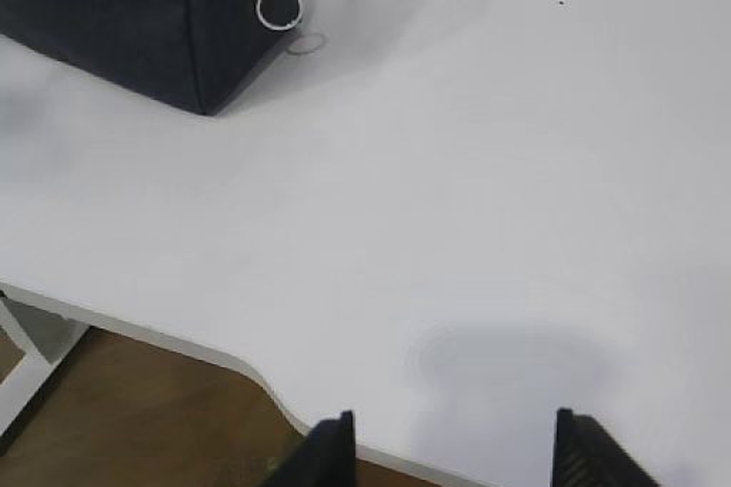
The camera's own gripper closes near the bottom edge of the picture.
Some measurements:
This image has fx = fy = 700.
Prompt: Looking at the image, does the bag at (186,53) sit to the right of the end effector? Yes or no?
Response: no

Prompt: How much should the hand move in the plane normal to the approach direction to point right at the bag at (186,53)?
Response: left by 159 mm, then up by 40 mm

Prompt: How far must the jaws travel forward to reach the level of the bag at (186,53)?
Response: roughly 373 mm

